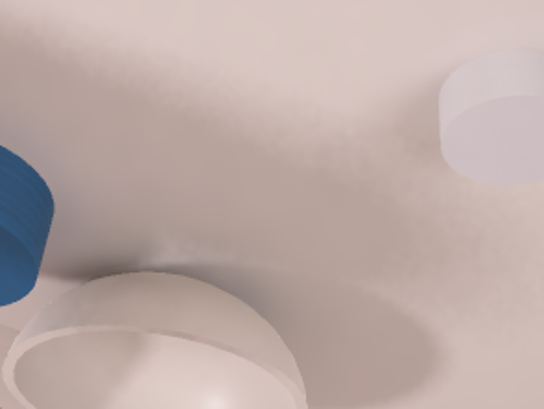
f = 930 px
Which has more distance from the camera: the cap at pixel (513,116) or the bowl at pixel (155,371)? I think the bowl.
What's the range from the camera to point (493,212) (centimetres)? Estimated at 21.6cm.
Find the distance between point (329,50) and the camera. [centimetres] It's roughly 17.7cm from the lens.
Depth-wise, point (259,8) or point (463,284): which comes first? Point (259,8) is the nearer one.
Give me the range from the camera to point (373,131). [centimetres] Approximately 19.6cm.
